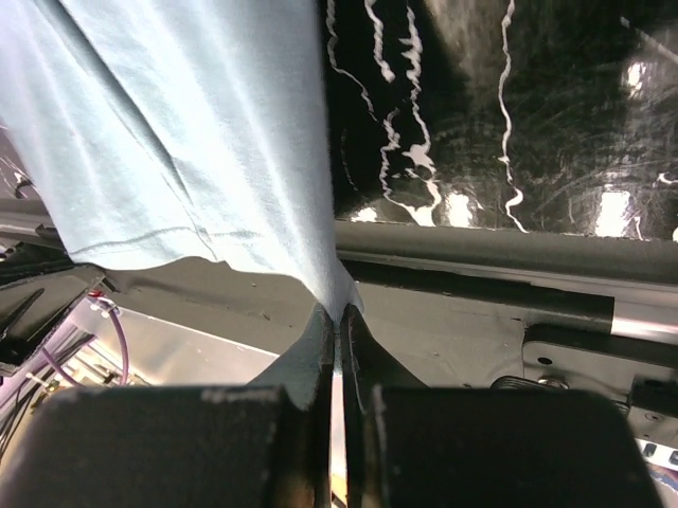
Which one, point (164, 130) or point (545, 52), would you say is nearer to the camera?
point (545, 52)

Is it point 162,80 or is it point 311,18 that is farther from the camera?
point 162,80

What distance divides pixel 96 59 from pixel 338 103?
4.36 inches

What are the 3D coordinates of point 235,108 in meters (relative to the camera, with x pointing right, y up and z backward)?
(-0.041, 0.057, -0.157)

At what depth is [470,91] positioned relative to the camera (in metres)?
0.122

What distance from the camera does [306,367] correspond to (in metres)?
0.088

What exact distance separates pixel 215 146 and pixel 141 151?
5.5 cm

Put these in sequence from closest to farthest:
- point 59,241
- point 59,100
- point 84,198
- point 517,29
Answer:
point 517,29 → point 59,100 → point 84,198 → point 59,241

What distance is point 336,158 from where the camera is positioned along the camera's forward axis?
0.549ft

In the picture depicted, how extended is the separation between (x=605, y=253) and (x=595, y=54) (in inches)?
3.04

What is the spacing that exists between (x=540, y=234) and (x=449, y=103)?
6.3 centimetres

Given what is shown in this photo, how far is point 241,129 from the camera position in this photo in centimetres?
16.4

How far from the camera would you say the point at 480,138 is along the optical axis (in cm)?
13.2

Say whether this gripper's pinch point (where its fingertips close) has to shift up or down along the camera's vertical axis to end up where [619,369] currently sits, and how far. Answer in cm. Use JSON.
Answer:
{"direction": "down", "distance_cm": 2.7}

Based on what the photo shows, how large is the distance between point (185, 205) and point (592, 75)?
0.187 metres

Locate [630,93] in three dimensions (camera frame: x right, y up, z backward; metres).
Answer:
(0.073, 0.042, -0.104)

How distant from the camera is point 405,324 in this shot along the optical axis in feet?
0.768

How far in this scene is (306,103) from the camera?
137 mm

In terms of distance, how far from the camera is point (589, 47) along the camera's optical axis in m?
0.101

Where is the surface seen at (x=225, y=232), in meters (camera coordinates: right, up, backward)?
(-0.062, 0.014, -0.216)

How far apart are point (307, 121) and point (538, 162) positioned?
0.249 ft

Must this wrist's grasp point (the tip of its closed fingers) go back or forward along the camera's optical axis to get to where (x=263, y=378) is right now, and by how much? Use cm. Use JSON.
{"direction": "back", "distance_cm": 6.5}

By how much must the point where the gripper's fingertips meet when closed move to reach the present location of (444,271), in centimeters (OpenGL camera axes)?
(5.1, 1.3, -5.2)

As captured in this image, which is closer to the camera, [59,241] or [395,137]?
[395,137]

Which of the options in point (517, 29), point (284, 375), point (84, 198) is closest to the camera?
point (284, 375)

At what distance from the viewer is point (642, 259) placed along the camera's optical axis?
146mm

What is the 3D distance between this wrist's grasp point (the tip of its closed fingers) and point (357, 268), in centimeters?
7.6
